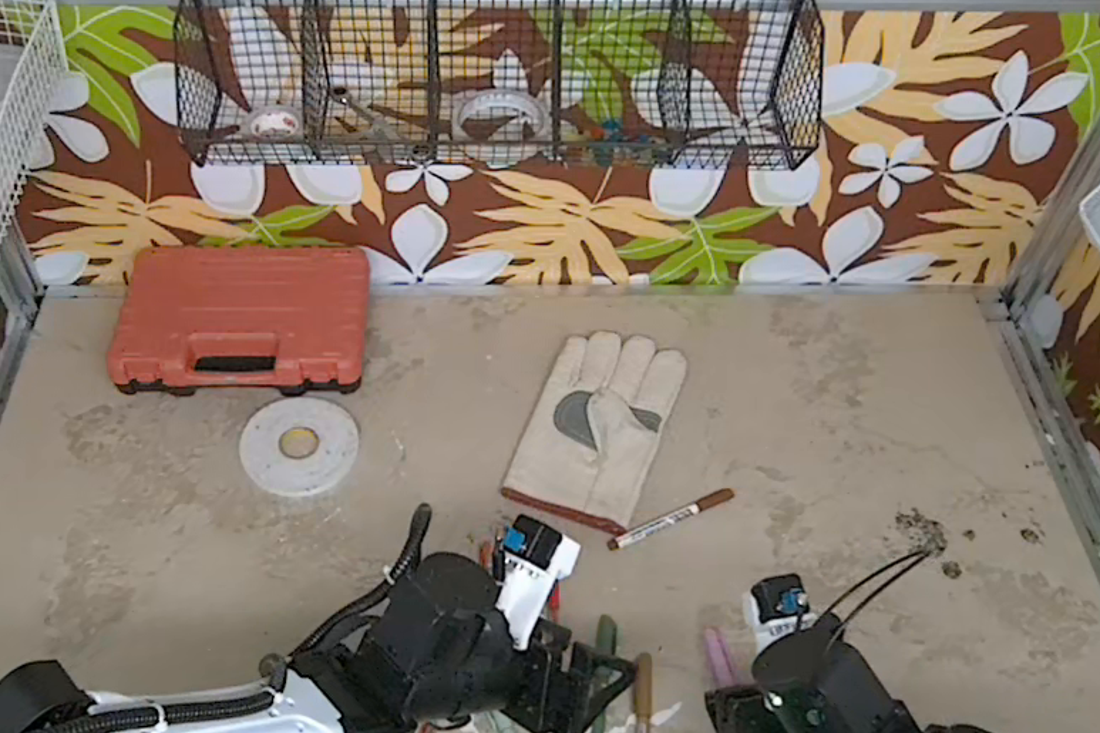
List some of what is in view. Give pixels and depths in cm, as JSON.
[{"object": "red plastic tool case", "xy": [194, 318], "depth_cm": 116.0}]
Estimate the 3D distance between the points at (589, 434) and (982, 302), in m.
0.537
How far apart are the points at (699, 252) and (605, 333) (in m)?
0.166
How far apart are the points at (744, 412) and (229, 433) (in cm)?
54.8
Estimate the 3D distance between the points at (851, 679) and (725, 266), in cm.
69.6
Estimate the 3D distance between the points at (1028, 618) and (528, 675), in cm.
52.4
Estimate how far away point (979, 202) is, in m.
1.171
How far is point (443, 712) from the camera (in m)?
0.724
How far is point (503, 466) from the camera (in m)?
1.067
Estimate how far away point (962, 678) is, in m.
0.934
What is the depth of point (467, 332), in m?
1.191
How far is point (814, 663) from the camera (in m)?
0.643
